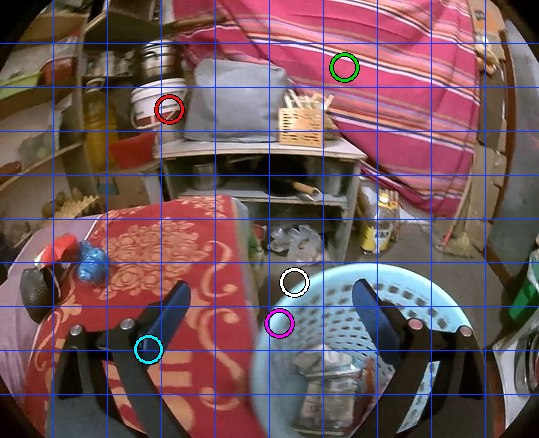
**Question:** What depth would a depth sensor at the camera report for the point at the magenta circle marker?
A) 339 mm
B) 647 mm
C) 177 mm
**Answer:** C

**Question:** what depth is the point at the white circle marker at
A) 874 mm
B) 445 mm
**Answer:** A

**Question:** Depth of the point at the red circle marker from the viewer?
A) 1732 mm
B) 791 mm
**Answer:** B

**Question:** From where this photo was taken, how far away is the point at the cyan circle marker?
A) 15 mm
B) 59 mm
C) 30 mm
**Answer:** B

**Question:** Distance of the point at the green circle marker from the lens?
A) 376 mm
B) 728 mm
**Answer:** B

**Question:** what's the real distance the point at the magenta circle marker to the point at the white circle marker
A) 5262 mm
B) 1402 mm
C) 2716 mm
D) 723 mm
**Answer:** D

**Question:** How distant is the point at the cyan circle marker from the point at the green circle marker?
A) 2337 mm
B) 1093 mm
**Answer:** B

